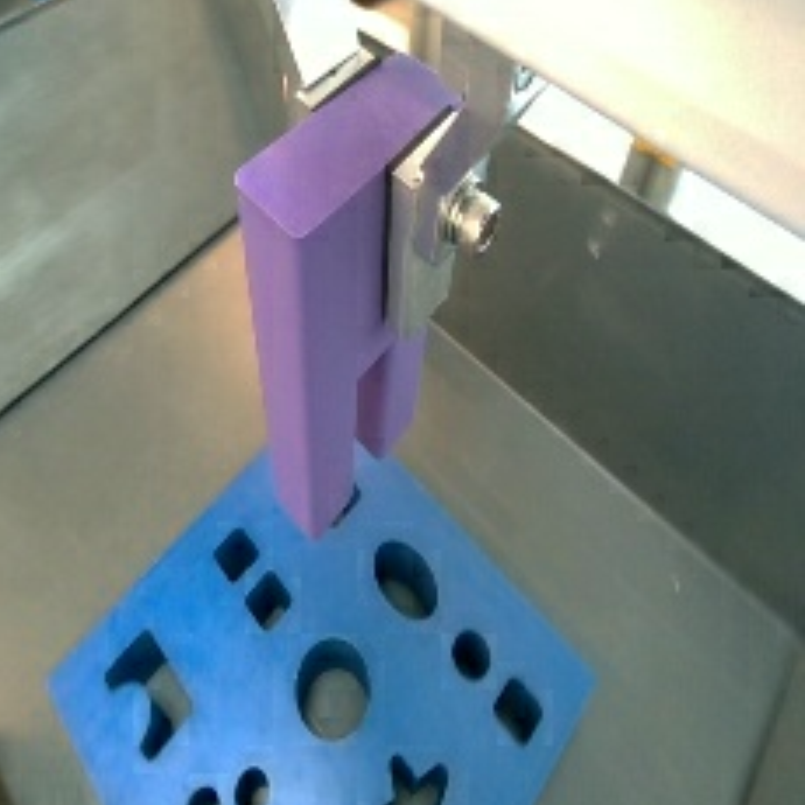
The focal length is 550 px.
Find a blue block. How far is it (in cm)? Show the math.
Position in the image: (197, 701)
Edges: (82, 642), (561, 642)
Apparent span = 561 - 82 = 479 px
Real span ≈ 28.8 cm
Depth = focal length · real span / apparent span = 550 · 28.8 / 479 = 33.1 cm
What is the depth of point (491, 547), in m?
0.405
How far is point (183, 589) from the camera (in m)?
0.342
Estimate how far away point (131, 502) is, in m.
0.425
